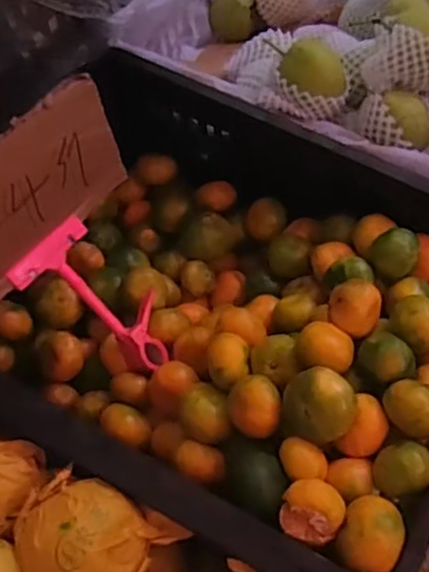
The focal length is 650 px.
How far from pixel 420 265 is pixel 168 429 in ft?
0.952

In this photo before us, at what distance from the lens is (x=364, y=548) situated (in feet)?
1.536

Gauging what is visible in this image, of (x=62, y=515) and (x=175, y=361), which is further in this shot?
(x=175, y=361)

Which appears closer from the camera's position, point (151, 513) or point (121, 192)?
point (151, 513)

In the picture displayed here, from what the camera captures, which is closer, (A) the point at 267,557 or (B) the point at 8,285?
(A) the point at 267,557

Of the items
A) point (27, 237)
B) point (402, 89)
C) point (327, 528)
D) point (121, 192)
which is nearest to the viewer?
point (327, 528)

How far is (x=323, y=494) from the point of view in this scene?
0.487 meters

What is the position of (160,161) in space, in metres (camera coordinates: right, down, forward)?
(-0.064, -0.149, 0.788)

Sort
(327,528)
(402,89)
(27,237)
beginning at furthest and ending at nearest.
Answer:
(402,89), (27,237), (327,528)

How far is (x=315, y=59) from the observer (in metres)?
0.635

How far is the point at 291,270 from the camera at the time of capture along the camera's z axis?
682mm

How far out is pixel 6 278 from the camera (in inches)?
23.12

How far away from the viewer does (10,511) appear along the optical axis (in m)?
0.528

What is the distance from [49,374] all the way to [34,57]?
307 mm

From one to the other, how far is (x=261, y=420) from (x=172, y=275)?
0.247m

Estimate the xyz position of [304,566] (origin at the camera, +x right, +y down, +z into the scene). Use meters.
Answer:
(0.068, 0.211, 0.484)

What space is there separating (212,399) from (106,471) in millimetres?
107

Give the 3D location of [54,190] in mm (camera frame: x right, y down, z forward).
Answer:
(-140, -84, 588)

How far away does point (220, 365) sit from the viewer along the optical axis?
0.576 metres

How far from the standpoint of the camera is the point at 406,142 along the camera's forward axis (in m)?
0.630

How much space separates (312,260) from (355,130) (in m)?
0.143

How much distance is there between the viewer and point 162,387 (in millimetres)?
615

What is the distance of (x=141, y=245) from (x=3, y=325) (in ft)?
0.577
